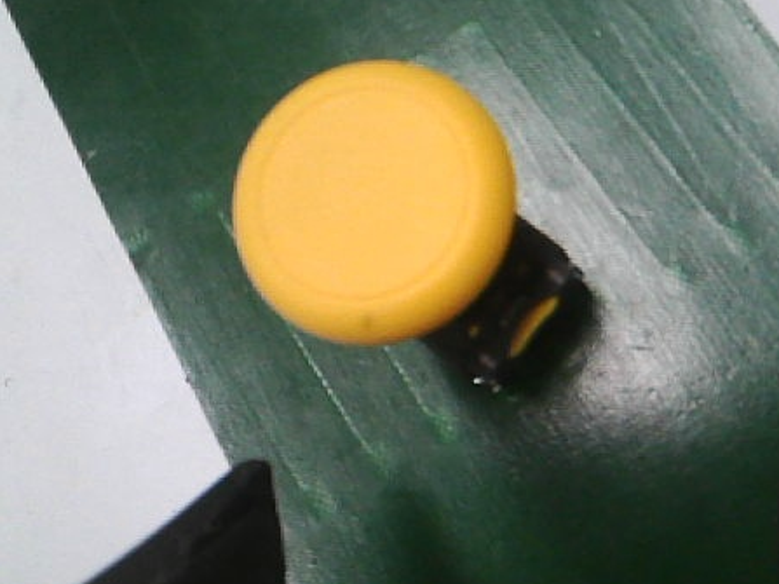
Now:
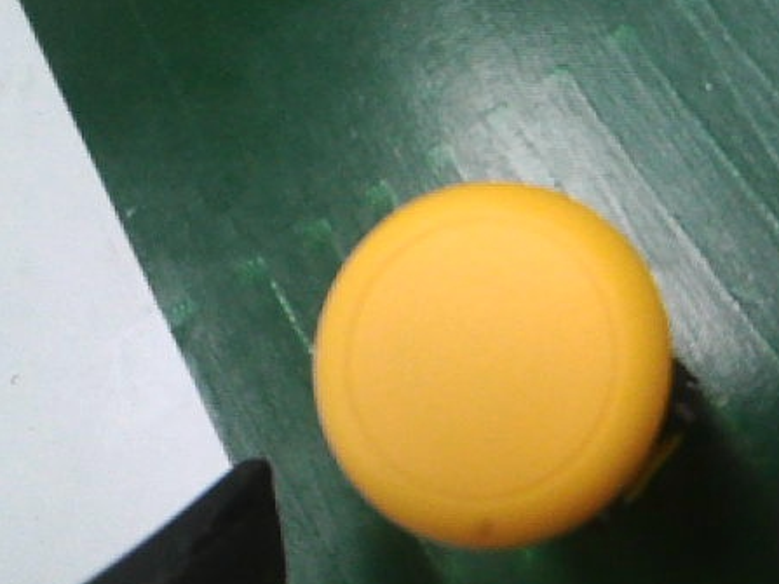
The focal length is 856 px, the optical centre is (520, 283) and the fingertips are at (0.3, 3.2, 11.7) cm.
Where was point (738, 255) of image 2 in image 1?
[624, 175]
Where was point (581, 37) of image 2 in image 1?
out of view
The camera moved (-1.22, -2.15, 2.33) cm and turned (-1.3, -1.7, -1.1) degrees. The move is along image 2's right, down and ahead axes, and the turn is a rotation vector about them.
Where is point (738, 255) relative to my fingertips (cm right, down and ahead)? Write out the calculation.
Same point in image 1: (624, 175)
Lens distortion: small
Corrected for the turn = (624, 175) rotated by (1.3, 1.7, 1.1) degrees = (652, 157)
Shift in y = 157 - 255 = -98 px
Pixels from centre = 157 - 283 = -126 px
Depth = (focal length × move down - pixels from centre × move ahead) / shift = (856 × (-2.15) - (-126) × 2.33) / (-98) = (-1840.4 - (-293.58)) / (-98) = -1546.82 / (-98) = 15.8 cm
Right of the camera = (x - centre x) × depth / focal length = (738 - 520) × 15.8 / 856 = 4.0 cm
Down from the camera = (y - centre y) × depth / focal length = (255 - 283) × 15.8 / 856 = -0.5 cm
From the fingertips = (right, down, depth) - fingertips = (4.0, -0.5, 15.8) - (0.3, 3.2, 11.7) = (3.7, -3.7, 4.1) cm
Between the fingers? no
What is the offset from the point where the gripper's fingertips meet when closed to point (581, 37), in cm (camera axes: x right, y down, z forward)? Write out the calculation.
Same point in image 1: out of view, so can't triangulate
Estimated depth ≈ 17.2 cm
Right of the camera = (x - centre x) × depth / focal length = (581 - 520) × 17.2 / 856 = 1.2 cm
Down from the camera = (y - centre y) × depth / focal length = (37 - 283) × 17.2 / 856 = -4.9 cm
From the fingertips = (right, down, depth) - fingertips = (1.2, -4.9, 17.2) - (0.3, 3.2, 11.7) = (0.9, -8.1, 5.5) cm
Between the fingers? no
